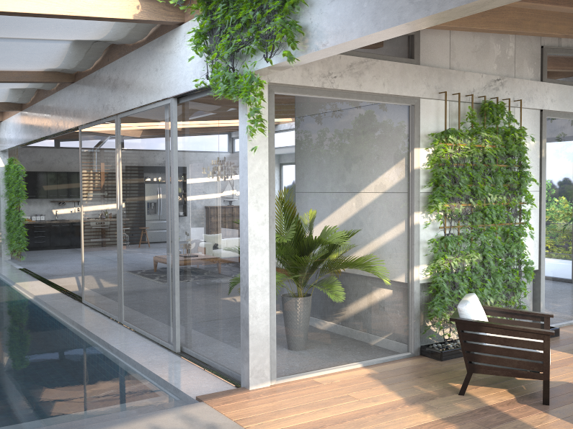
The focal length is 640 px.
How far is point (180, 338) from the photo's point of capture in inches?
274

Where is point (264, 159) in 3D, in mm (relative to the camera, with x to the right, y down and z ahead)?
(-187, -475, 5511)

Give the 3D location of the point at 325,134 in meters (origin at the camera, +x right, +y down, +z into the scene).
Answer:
(0.36, -0.74, 5.92)

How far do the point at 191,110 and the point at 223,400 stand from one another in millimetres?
2957

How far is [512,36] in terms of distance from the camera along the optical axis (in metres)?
7.28

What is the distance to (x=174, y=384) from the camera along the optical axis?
578 cm

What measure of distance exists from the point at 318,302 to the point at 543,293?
3307 mm

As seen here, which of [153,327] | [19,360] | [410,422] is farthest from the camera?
[153,327]

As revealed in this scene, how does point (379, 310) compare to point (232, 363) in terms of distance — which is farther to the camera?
point (379, 310)

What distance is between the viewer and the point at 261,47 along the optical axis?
16.3 ft

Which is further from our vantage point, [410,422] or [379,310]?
[379,310]

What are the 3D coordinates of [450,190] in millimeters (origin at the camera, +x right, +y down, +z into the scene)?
(1665, -246, 6513)

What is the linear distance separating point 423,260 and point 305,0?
3.15 metres

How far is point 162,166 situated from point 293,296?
2.29 meters

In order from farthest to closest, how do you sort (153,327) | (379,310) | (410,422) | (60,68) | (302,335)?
1. (60,68)
2. (153,327)
3. (379,310)
4. (302,335)
5. (410,422)

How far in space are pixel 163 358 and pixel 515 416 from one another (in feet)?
11.5

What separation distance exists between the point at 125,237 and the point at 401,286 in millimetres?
3662

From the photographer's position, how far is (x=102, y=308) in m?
9.05

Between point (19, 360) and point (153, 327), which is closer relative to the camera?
point (19, 360)

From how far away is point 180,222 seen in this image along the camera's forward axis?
6878mm

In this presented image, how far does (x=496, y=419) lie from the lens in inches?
188

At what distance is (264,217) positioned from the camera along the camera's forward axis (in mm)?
5528

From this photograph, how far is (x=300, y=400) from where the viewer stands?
522 centimetres
